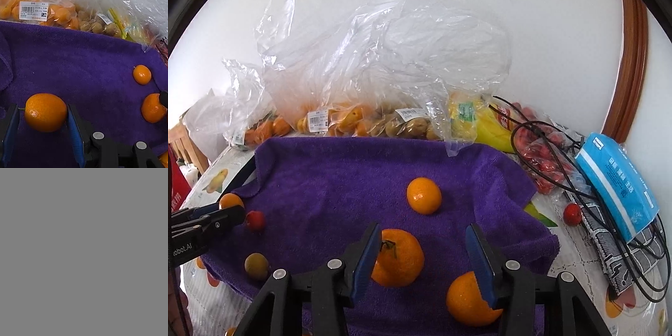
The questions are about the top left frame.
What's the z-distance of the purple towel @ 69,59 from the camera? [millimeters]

Depth: 226 millimeters.

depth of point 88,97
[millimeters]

Around 196 millimeters.

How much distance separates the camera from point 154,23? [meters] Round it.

The camera is 0.23 meters from point 154,23.

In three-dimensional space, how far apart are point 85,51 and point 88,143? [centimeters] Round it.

About 20 centimeters.

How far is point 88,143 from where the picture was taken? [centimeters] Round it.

Approximately 8 centimeters.

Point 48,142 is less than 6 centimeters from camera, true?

No

